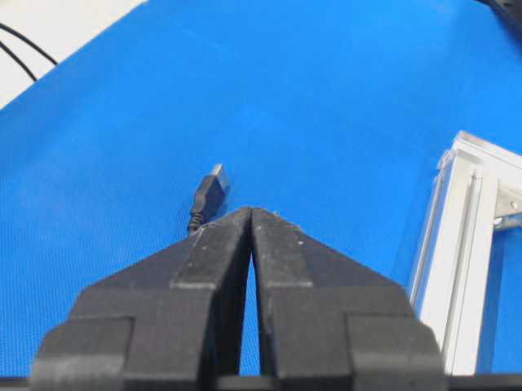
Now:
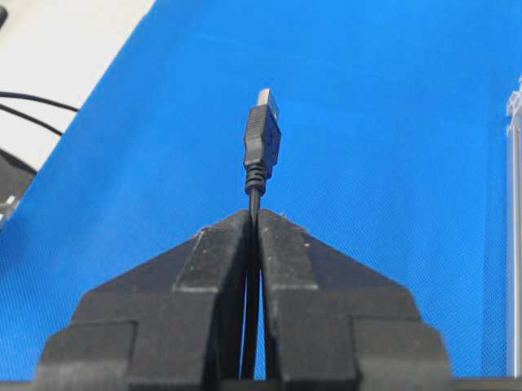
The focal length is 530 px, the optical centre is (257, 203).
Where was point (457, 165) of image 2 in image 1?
[384, 195]
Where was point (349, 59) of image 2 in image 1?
[316, 86]
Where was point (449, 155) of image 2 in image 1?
[380, 185]
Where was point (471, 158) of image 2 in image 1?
[398, 193]
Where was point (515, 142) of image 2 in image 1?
[436, 187]
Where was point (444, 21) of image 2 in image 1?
[404, 80]
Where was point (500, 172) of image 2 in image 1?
[419, 210]
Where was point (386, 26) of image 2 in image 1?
[354, 69]
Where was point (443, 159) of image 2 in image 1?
[374, 187]
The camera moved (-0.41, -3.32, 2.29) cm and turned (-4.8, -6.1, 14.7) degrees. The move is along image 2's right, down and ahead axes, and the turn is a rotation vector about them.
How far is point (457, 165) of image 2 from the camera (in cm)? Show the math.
Match in image 1: (384, 195)
Lens distortion: small
With the camera's turn undone = (384, 195) rotated by (4.8, 6.1, -14.7) degrees = (434, 109)
Parallax in y = 109 − 165 = -56 px
Pixels from centre = 109 − 203 = -94 px
Depth = (focal length × move down − pixels from centre × move ahead) / parallax = (530 × (-3.32) − (-94) × 2.29) / (-56) = (-1759.6 − (-215.26)) / (-56) = -1544.34 / (-56) = 27.6 cm
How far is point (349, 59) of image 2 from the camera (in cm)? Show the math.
Match in image 1: (316, 86)
Lens distortion: small
With the camera's turn undone = (316, 86) rotated by (4.8, 6.1, -14.7) degrees = (337, 18)
Parallax in y = 18 − 59 = -41 px
Pixels from centre = 18 − 203 = -185 px
Depth = (focal length × move down − pixels from centre × move ahead) / parallax = (530 × (-3.32) − (-185) × 2.29) / (-41) = (-1759.6 − (-423.65)) / (-41) = -1335.95 / (-41) = 32.6 cm
